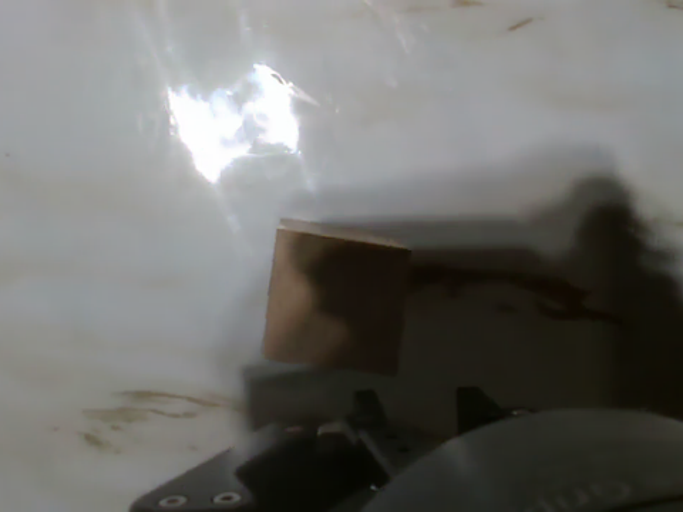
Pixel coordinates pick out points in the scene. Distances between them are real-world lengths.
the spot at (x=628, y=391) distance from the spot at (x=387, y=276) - 14 cm
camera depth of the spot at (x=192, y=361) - 28 cm
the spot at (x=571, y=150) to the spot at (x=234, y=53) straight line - 15 cm
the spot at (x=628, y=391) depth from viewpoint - 30 cm
